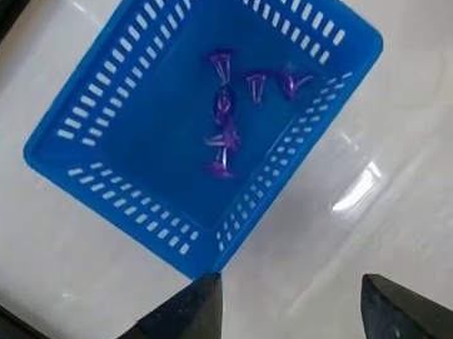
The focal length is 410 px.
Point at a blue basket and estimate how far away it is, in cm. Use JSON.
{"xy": [118, 149], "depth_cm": 24.5}
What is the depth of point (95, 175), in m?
0.222
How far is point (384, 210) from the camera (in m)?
0.262
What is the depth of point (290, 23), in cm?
22.3
